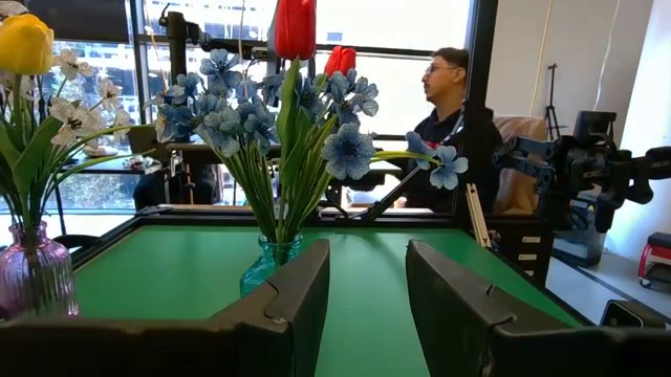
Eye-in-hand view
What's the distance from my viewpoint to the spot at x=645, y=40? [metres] 3.022 m.
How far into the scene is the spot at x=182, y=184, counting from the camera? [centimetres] 236.4 cm.
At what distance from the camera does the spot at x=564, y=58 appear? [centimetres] 324.3 cm.
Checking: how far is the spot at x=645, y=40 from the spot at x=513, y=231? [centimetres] 353.1 cm.
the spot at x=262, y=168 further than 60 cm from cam No.
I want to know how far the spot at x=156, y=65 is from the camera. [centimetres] 307.4 cm.
